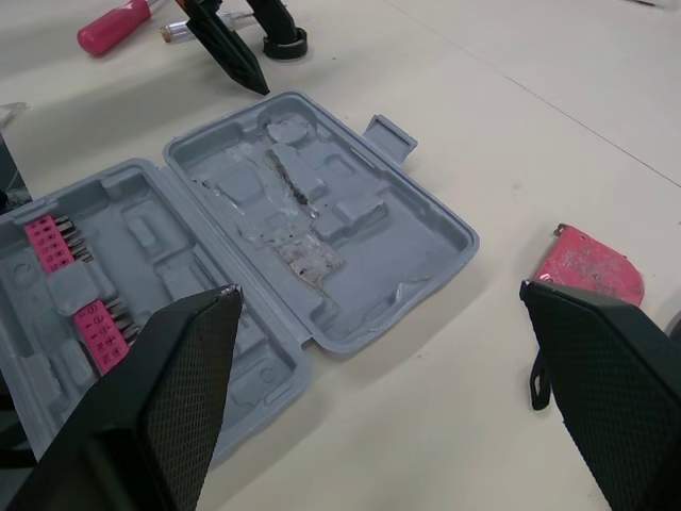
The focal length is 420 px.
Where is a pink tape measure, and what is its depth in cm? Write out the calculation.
Pixel: (591, 266)
Edges: (549, 251), (641, 275)
Size in the image = √((641 - 549)² + (275 - 251)²) = 95 px
Physical size ≈ 5.4 cm
Depth = focal length · physical size / size in the image = 420 · 5.4 / 95 = 23.9 cm
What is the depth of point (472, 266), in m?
0.27
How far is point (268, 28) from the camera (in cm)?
37.3
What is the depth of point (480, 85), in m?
0.38
